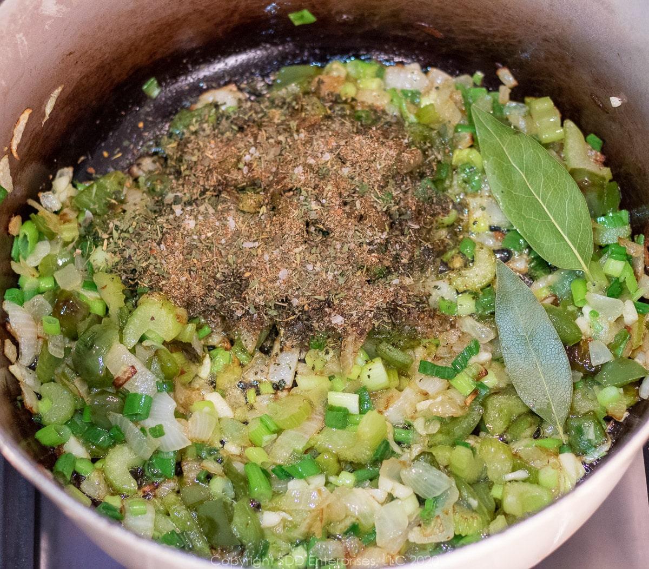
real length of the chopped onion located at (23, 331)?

2.3 centimeters

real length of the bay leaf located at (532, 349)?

6.7 centimeters

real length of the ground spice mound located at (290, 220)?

12.9 centimeters

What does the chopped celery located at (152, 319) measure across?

1.8 centimeters

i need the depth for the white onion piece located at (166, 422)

30.4 centimeters

